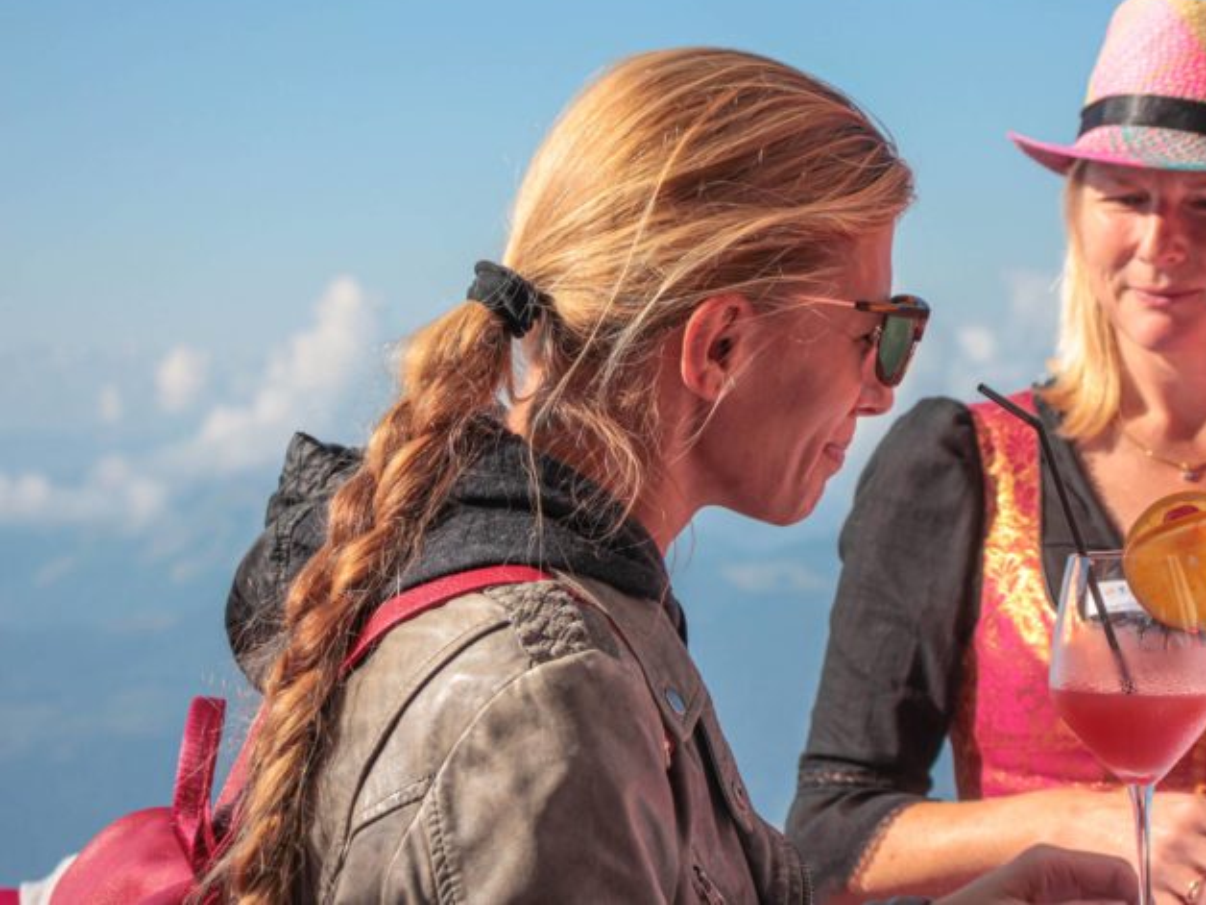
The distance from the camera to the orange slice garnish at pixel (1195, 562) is 59 inches.
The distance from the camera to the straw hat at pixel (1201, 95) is 84 inches.
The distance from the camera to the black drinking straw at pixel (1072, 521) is 61 inches.
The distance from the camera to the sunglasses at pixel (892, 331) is 58 inches.
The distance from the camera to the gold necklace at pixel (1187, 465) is 86 inches.
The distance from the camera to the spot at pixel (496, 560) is 51 inches.
